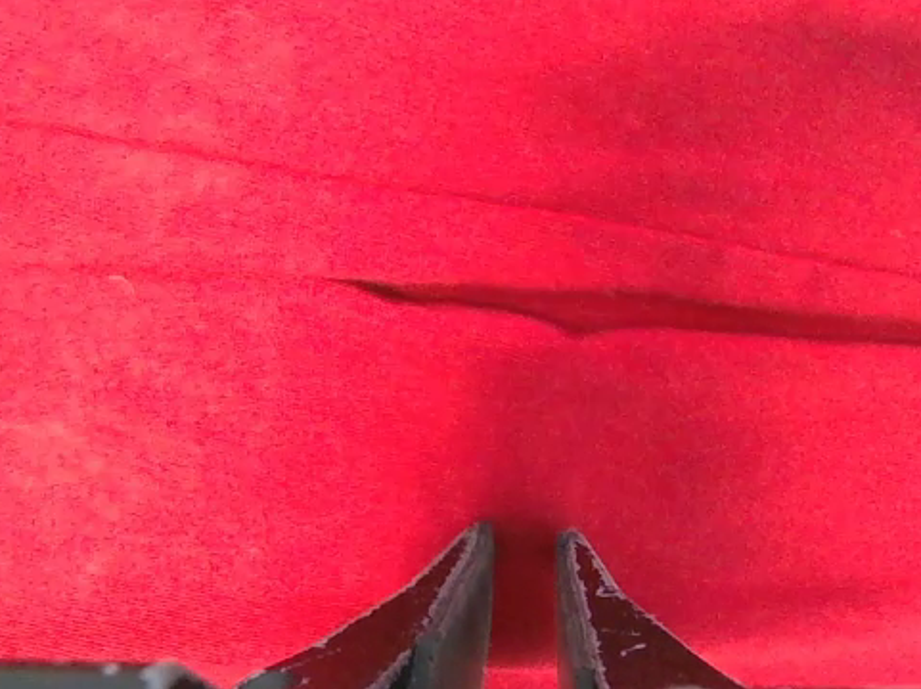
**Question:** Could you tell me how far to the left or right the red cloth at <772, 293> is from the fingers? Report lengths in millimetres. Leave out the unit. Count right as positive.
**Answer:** 46

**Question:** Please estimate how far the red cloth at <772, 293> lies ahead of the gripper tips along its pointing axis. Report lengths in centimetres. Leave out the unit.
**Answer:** 3

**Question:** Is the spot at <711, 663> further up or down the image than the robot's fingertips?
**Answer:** down

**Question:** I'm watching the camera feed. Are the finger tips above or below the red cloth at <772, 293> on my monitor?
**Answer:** below

